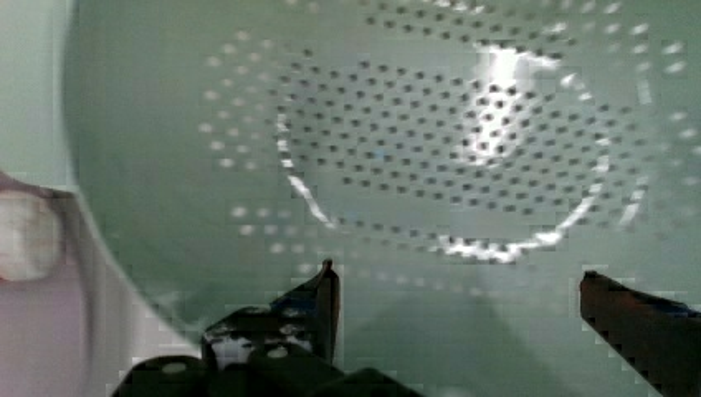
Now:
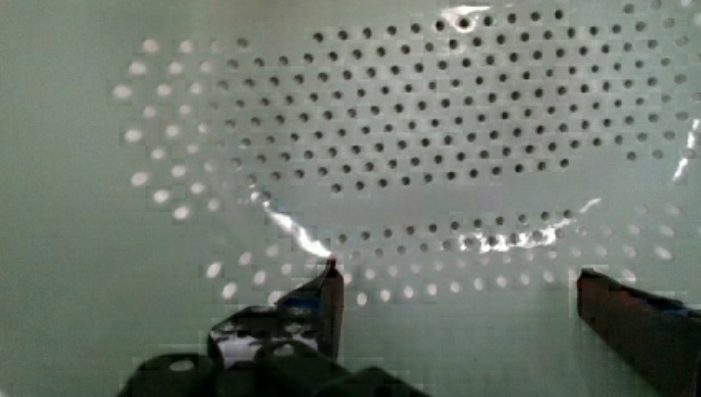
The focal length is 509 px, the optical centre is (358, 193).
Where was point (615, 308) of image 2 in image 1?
on the gripper
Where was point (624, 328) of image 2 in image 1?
on the gripper
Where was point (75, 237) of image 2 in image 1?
out of view
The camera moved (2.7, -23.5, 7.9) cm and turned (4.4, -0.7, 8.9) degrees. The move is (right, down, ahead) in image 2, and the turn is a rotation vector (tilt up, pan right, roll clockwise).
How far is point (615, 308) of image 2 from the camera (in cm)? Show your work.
In image 1: it moves with the camera, so can't triangulate
Depth by eye: about 14.9 cm
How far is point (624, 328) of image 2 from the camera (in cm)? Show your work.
In image 1: it moves with the camera, so can't triangulate
Depth by eye: about 14.5 cm
